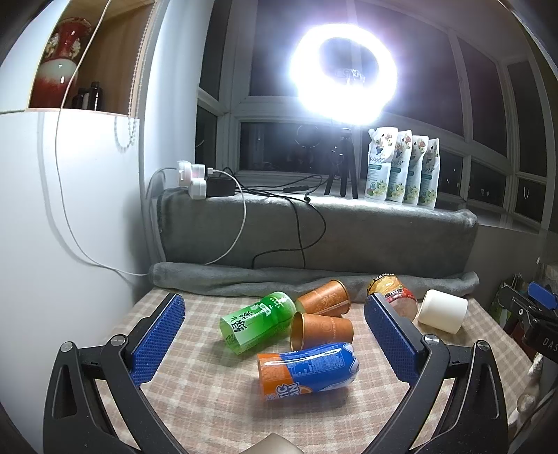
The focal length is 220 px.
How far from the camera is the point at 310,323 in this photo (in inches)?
10.66

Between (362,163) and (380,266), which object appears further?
(362,163)

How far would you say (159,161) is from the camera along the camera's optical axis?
0.478 metres

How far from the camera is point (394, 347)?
6.9 cm

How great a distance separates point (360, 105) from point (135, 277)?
66.8cm

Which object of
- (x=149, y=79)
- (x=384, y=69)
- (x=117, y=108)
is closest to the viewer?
(x=117, y=108)

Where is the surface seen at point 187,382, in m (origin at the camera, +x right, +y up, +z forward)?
(-0.117, -0.199, 0.217)

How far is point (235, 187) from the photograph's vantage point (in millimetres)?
472

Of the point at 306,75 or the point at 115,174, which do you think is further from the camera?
the point at 306,75

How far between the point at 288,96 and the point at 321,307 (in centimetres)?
106.3

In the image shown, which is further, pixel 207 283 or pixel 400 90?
pixel 400 90

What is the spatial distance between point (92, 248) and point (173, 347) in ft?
0.762

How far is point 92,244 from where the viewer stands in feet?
0.945

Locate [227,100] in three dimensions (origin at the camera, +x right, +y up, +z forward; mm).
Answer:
(-255, 697, 962)

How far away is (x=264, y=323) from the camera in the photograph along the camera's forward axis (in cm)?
29.3

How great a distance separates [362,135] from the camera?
3.417 feet

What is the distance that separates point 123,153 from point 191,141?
33.0 centimetres

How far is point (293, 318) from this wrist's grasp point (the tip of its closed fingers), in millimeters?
210

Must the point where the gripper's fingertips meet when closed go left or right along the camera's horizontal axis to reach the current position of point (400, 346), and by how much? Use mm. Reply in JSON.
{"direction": "right", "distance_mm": 50}

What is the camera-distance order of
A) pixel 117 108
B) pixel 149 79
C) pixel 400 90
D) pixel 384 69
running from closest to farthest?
pixel 117 108 < pixel 149 79 < pixel 384 69 < pixel 400 90

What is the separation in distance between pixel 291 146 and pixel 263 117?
0.221m

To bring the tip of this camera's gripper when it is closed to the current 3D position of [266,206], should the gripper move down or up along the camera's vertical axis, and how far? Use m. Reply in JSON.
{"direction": "up", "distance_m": 0.085}

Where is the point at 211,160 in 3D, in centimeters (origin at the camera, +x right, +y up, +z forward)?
(-33.3, 37.6, 104.0)

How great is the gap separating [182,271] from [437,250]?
58.9 centimetres

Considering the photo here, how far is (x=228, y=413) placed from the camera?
18.3 centimetres

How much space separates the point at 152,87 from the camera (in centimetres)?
36.9

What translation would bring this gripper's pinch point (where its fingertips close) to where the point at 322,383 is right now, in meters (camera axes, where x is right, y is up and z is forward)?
(0.055, -0.139, 0.068)
